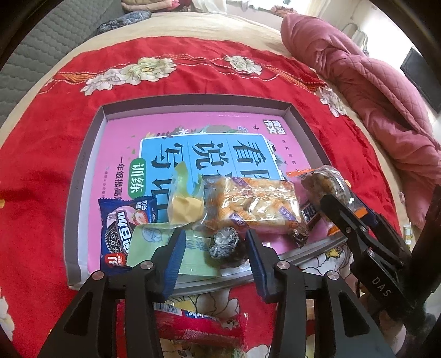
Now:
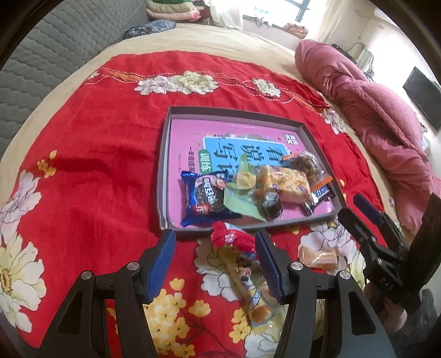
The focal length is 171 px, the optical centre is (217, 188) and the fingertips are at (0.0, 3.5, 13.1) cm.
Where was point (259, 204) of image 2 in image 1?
[207, 248]
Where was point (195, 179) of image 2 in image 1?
[108, 212]
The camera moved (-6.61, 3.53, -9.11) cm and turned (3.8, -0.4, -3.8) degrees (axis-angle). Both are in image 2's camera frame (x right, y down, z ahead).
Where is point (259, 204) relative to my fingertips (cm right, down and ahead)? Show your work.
In image 1: (207, 248)
Lens distortion: small
Corrected for the turn = (207, 248) rotated by (-3.8, 0.4, 3.8) degrees = (204, 260)
Disparity in y = 260 - 204 = 56 px
Pixels from centre = 260 - 188 = 72 px
Depth = (focal length · move down - pixels from centre · move ahead) / disparity = (171 · 3.53 - 72 · (-9.11)) / 56 = (603.63 - (-655.92)) / 56 = 1259.55 / 56 = 22.5 cm
Right of the camera ≈ 5.7 cm
Down from the camera ≈ 2.1 cm
From the fingertips = (right, down, depth) - fingertips = (5.7, 2.1, 22.5) - (0.0, 3.5, 13.1) = (5.7, -1.4, 9.4) cm
Between the fingers? no
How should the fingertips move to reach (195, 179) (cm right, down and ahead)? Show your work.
In image 1: (108, 212)
Lens distortion: too large to triangulate
Estimated depth ≈ 21.3 cm
Right of the camera = (x - centre x) · depth / focal length = (195 - 217) · 21.3 / 171 = -2.7 cm
Down from the camera = (y - centre y) · depth / focal length = (179 - 188) · 21.3 / 171 = -1.1 cm
From the fingertips = (right, down, depth) - fingertips = (-2.7, -1.1, 21.3) - (0.0, 3.5, 13.1) = (-2.7, -4.6, 8.2) cm
Between the fingers? no
